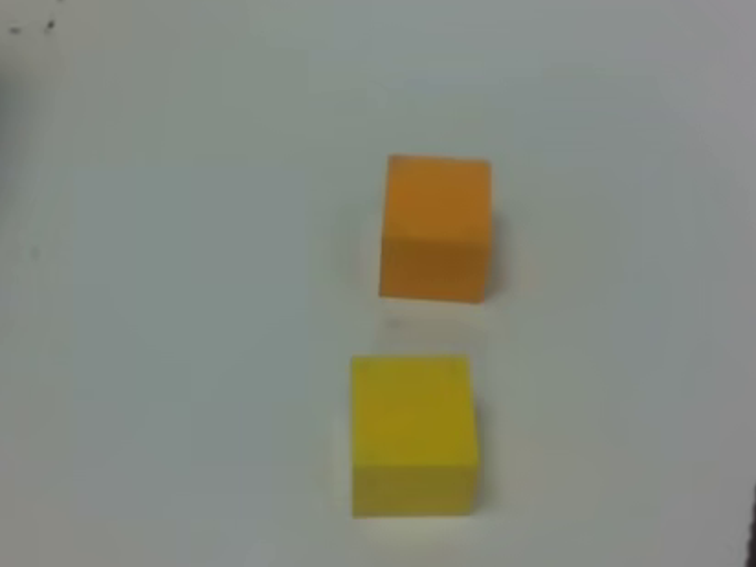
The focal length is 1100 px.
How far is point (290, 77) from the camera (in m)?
0.51
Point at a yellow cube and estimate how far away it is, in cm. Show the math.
Pixel: (415, 446)
Endpoints: (412, 359), (416, 517)
Size in pixels = √((416 - 412)² + (517 - 359)²) = 158 px
True size ≈ 5.2 cm
Distance = focal length × true size / size in pixels = 1100 × 5.2 / 158 = 36.2 cm
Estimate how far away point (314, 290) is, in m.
0.43
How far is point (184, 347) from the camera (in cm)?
41.7
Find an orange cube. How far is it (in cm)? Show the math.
Pixel: (437, 226)
Endpoints: (433, 300), (442, 159)
Size in pixels = √((442 - 433)² + (300 - 159)²) = 141 px
True size ≈ 5.4 cm
Distance = focal length × true size / size in pixels = 1100 × 5.4 / 141 = 42.1 cm
